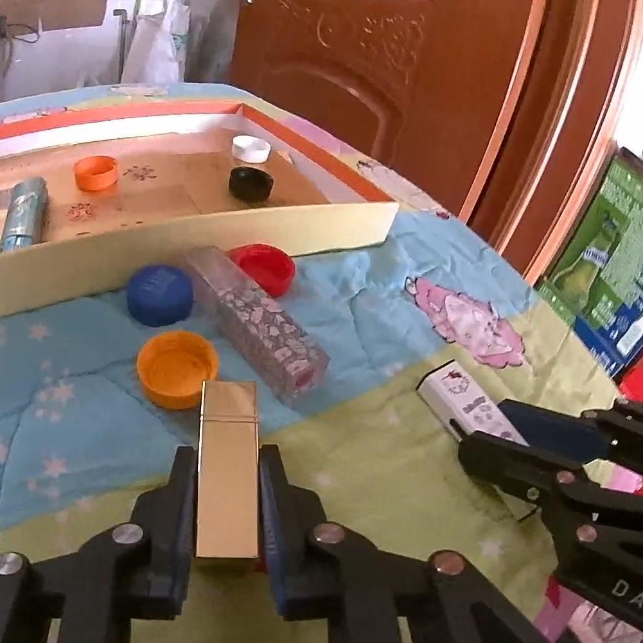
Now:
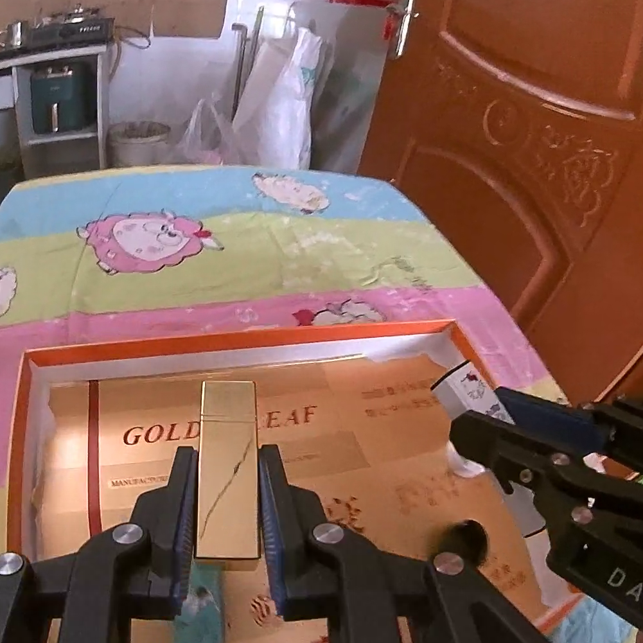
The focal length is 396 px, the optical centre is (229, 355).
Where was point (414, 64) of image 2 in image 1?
[261, 6]
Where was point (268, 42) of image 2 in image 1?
[144, 19]
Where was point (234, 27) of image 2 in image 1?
[115, 13]
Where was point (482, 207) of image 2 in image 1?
[325, 99]
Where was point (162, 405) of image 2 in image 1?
[24, 159]
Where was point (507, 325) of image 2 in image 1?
[318, 132]
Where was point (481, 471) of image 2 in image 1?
[264, 156]
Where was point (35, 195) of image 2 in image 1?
out of view
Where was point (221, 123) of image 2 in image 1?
hidden
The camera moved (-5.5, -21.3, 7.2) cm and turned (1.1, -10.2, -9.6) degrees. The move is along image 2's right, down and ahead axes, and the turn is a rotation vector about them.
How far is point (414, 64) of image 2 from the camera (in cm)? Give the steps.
Match in image 1: (261, 6)
Lens distortion: too large to triangulate
Depth by eye ≈ 63.7 cm
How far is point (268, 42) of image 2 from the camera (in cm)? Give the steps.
Match in image 1: (144, 19)
Lens distortion: too large to triangulate
Depth by eye ≈ 114.2 cm
